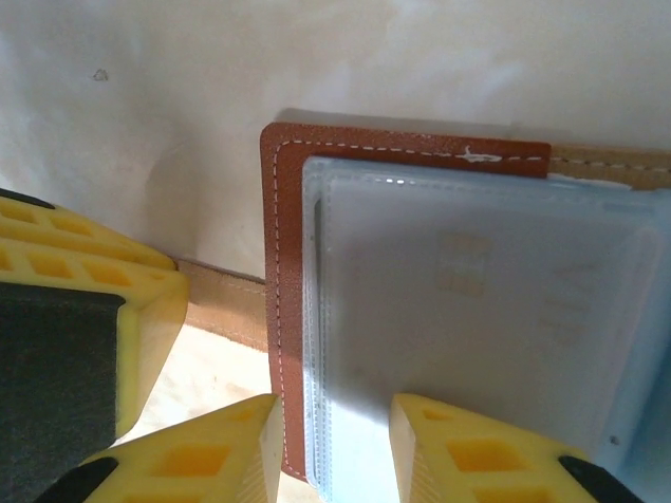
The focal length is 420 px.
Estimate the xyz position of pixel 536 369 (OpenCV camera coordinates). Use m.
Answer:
(0.036, 0.021, 0.073)

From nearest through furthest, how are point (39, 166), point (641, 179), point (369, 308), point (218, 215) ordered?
point (641, 179)
point (369, 308)
point (218, 215)
point (39, 166)

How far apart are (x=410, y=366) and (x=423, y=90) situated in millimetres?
54

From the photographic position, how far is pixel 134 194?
123mm

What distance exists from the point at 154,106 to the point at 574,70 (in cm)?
9.5

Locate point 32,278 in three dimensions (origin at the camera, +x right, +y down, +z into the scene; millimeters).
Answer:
(-55, 5, 74)

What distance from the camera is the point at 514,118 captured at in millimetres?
72

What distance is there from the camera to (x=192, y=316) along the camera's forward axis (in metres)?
0.13

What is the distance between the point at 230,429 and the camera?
73 millimetres

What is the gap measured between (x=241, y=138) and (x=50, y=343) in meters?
0.06

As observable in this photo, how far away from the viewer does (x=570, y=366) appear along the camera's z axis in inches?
2.77

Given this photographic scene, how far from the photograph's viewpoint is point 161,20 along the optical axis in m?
0.10

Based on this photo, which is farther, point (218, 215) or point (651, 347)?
point (218, 215)

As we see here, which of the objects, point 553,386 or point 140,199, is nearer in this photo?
point 553,386

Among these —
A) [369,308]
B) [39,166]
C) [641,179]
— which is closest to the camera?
[641,179]

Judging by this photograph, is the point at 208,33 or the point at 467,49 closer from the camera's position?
the point at 467,49

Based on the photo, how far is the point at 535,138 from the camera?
0.07 meters

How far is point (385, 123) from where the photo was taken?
0.08 meters

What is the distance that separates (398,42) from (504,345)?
0.192 feet

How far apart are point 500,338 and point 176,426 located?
60 mm

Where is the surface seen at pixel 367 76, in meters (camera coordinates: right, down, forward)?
(0.006, -0.034, 0.081)

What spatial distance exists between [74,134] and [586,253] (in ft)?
0.45

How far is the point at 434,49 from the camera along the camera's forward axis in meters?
0.07
